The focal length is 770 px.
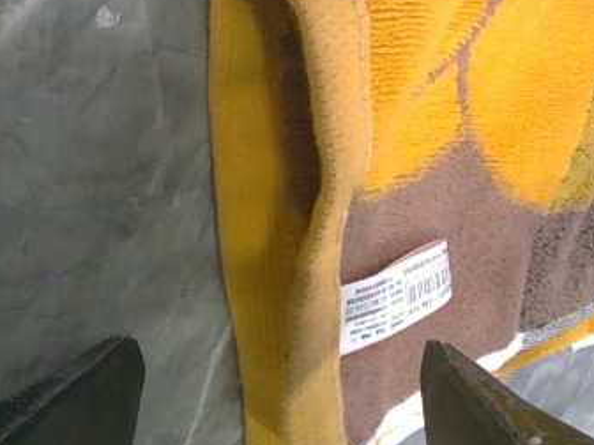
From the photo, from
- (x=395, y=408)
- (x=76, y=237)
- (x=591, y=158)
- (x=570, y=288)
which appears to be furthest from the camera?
(x=570, y=288)

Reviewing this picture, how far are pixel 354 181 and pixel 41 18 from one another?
6.0 centimetres

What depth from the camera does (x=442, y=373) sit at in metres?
0.121

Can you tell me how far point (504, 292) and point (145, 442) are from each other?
0.374ft

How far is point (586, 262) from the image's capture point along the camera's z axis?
0.810ft

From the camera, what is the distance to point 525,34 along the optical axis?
18.5cm

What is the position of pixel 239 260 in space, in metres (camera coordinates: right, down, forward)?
(-0.012, 0.008, 0.158)

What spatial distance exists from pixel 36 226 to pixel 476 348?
0.437 ft

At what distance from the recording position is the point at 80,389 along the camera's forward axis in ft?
0.359

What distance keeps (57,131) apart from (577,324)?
0.664ft

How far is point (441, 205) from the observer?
18.8 cm

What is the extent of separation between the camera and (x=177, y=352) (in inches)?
6.33

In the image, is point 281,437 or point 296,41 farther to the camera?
point 281,437

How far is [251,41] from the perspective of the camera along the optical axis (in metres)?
0.141

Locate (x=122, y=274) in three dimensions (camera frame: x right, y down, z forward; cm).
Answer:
(-3.3, 1.0, 14.7)

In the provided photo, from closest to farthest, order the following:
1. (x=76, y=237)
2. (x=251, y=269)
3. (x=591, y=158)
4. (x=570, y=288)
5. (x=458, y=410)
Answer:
1. (x=458, y=410)
2. (x=76, y=237)
3. (x=251, y=269)
4. (x=591, y=158)
5. (x=570, y=288)

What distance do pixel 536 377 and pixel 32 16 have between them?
21.7cm

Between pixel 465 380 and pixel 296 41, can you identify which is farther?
pixel 296 41

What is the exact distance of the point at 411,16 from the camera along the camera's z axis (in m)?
0.149

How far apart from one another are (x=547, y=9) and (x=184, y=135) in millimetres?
96

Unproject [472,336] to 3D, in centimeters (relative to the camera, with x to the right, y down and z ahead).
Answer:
(5.0, 3.2, 21.4)

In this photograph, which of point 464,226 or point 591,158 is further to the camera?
point 591,158

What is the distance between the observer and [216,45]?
0.142m
